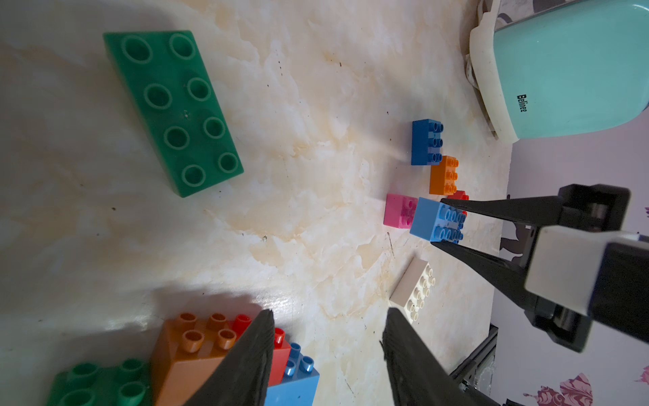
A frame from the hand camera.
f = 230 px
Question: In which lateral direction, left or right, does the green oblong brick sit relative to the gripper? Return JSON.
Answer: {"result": "left"}

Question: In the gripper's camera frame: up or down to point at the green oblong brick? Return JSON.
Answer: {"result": "up"}

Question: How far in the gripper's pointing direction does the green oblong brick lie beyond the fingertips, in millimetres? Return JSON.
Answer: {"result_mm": 37}

